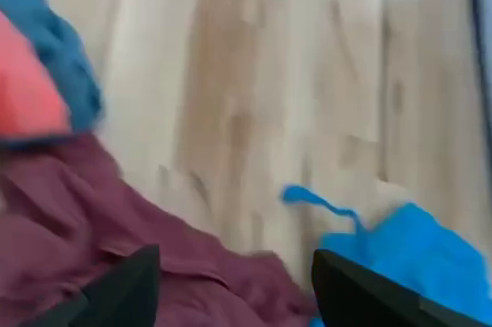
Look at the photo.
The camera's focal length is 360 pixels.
The distance between the lens and the teal garment at column 52, row 34 is 198 mm.
The up/down move of the end effector in its own frame that lines it up with the teal garment at column 52, row 34 is 73 mm up.
Compared with the jaws, the maroon garment at column 76, row 221 is off to the left.
The teal garment at column 52, row 34 is positioned to the gripper's left.
Along the gripper's pointing direction, the maroon garment at column 76, row 221 lies ahead of the fingertips by 55 mm.
